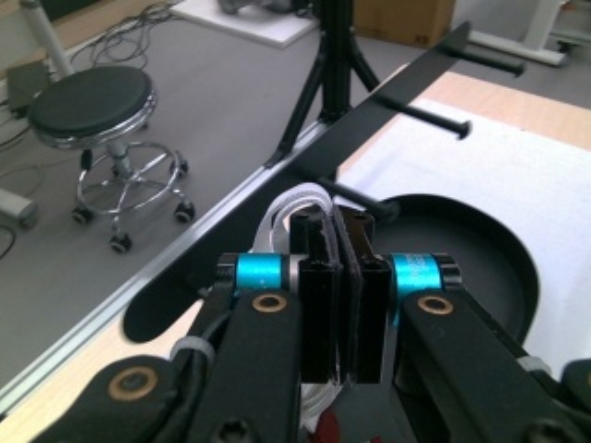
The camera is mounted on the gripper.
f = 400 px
From the camera, how far is point x=519, y=135, in meters? Roughly is fine. 0.5
Can you tell if point x=294, y=344 is more than 0.095 m away from the camera? True or false? false
Camera distance of point x=50, y=246, in meters? Roughly is fine. 1.2
Point x=191, y=19 — depth, in meters? Roughly is fine. 2.2
How far does point x=209, y=104 lie from the point of view of this shot, in meters? Roughly is fine. 1.7
I want to know how far point x=503, y=50 is from the camera. Measure in meters. Roughly is fine. 1.7
In this image, is point x=266, y=283 over 0.03 m away from the camera? True or false? true
